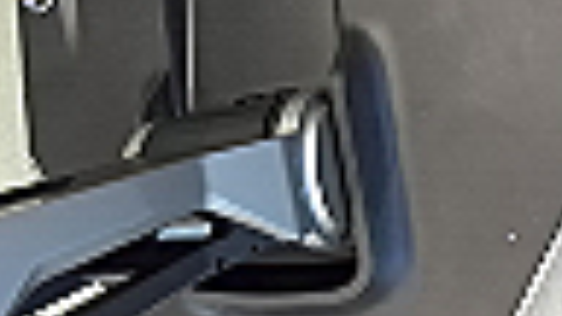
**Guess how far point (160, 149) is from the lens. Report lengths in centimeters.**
Around 42.3 centimeters.

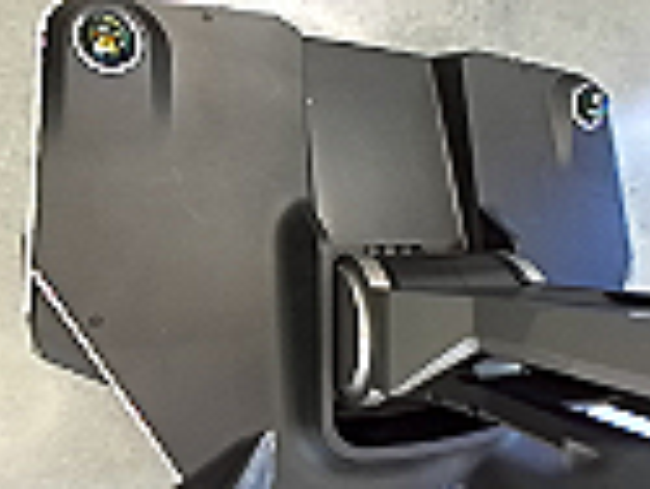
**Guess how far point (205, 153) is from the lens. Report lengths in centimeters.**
Around 41.9 centimeters.

